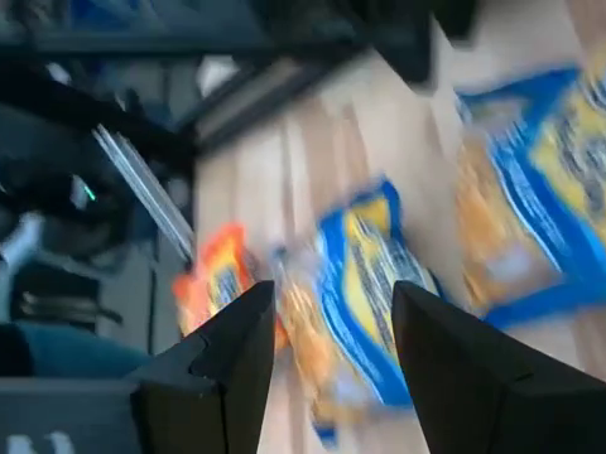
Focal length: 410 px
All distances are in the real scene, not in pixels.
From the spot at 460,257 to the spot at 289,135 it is 189 mm.
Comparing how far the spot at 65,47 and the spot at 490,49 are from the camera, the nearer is the spot at 490,49.
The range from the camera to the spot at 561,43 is 222 mm.
